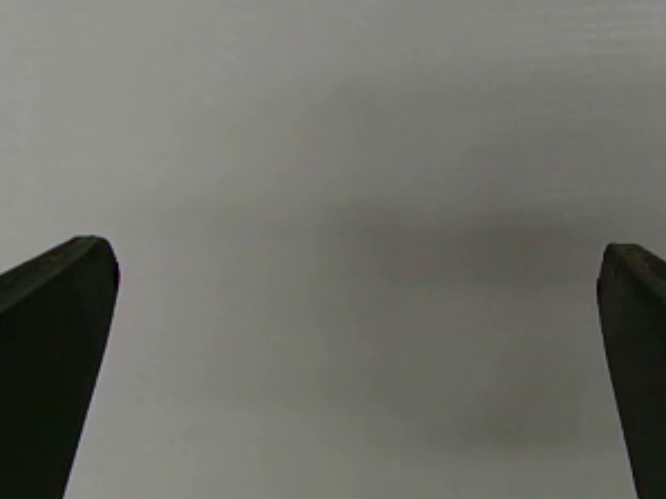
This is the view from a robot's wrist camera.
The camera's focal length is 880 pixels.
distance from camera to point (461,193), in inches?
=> Approx. 10.5 in.
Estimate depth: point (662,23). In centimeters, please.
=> Approx. 23.1 cm.
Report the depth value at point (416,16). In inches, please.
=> Approx. 9.9 in.
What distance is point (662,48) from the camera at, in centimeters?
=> Approx. 23.3 cm.
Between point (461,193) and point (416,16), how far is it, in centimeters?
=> Approx. 5.5 cm.
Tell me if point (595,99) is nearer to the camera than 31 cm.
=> Yep.
